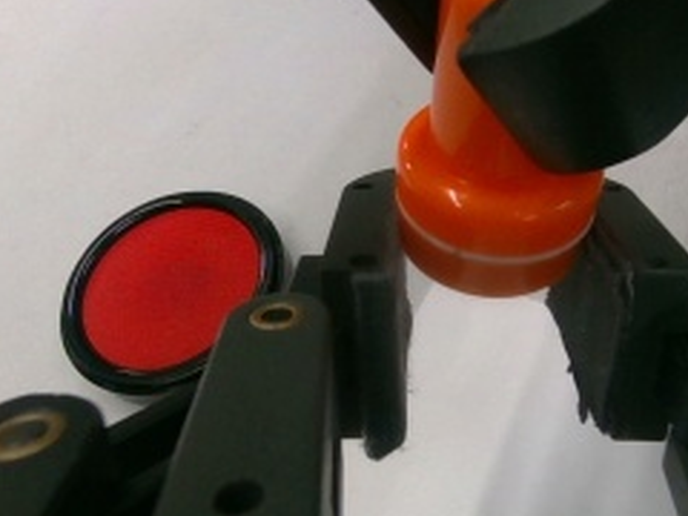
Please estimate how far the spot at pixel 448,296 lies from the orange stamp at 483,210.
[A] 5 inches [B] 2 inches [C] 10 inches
[A] 5 inches

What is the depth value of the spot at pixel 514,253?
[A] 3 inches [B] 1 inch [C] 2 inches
[A] 3 inches

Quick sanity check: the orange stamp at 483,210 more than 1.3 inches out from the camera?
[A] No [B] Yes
[B] Yes

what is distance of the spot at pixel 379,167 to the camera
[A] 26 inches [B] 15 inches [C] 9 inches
[C] 9 inches

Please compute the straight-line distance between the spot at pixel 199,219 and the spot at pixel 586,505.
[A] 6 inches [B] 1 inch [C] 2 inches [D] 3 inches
[A] 6 inches

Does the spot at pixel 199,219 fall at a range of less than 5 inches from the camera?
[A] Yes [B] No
[B] No

